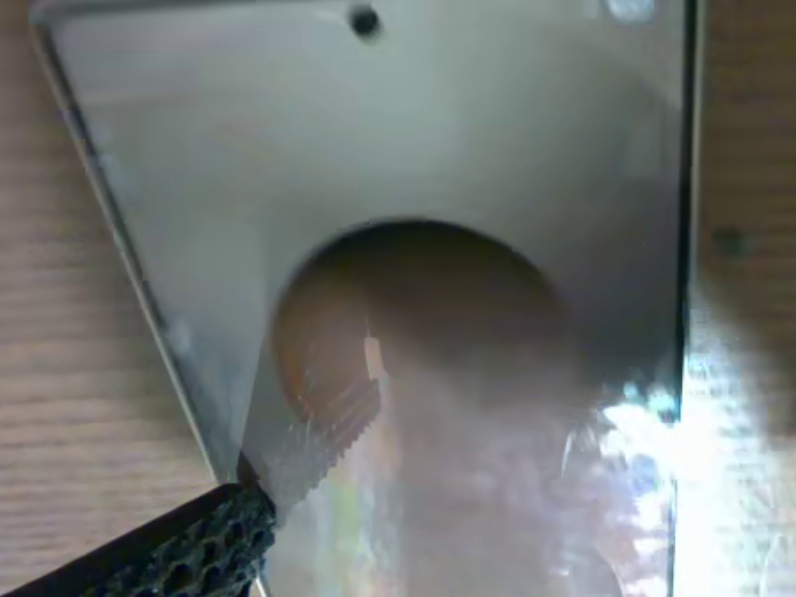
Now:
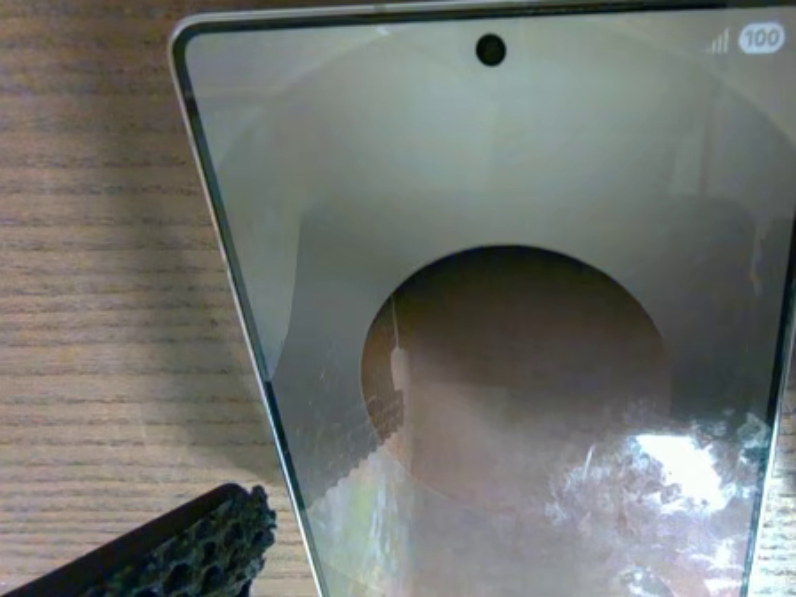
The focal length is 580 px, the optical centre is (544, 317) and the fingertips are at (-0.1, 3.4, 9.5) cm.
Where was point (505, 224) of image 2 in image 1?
[400, 198]
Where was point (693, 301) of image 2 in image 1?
[597, 270]
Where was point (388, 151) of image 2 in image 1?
[276, 133]
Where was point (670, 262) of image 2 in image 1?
[570, 231]
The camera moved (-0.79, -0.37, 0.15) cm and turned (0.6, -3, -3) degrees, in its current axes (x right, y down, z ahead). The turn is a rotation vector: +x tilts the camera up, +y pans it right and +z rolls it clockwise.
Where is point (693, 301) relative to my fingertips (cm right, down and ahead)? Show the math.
In image 1: (597, 270)
Lens distortion: small
Corrected for the turn = (597, 270) rotated by (-0.6, 3, 3) degrees = (630, 279)
Shift in x = 630 - 693 = -63 px
Pixels from centre = 630 - 544 = 86 px
Depth = (focal length × move right - pixels from centre × move ahead) / shift = (580 × (-0.79) - 86 × 0.15) / (-63) = (-458.2 - 12.9) / (-63) = -471.1 / (-63) = 7.5 cm
Right of the camera = (x - centre x) × depth / focal length = (693 - 544) × 7.5 / 580 = 1.9 cm
Down from the camera = (y - centre y) × depth / focal length = (301 - 317) × 7.5 / 580 = -0.2 cm
From the fingertips = (right, down, depth) - fingertips = (1.9, -0.2, 7.5) - (-0.1, 3.4, 9.5) = (2.0, -3.6, -2.0) cm
Would closing now pinch that exact spot? no
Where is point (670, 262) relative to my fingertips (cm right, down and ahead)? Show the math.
In image 1: (570, 231)
Lens distortion: small
Corrected for the turn = (570, 231) rotated by (-0.6, 3, 3) degrees = (605, 239)
Shift in x = 605 - 670 = -65 px
Pixels from centre = 605 - 544 = 61 px
Depth = (focal length × move right - pixels from centre × move ahead) / shift = (580 × (-0.79) - 61 × 0.15) / (-65) = (-458.2 - 9.15) / (-65) = -467.35 / (-65) = 7.2 cm
Right of the camera = (x - centre x) × depth / focal length = (670 - 544) × 7.2 / 580 = 1.6 cm
Down from the camera = (y - centre y) × depth / focal length = (262 - 317) × 7.2 / 580 = -0.7 cm
From the fingertips = (right, down, depth) - fingertips = (1.6, -0.7, 7.2) - (-0.1, 3.4, 9.5) = (1.7, -4.1, -2.3) cm
Would closing now pinch that exact spot? no
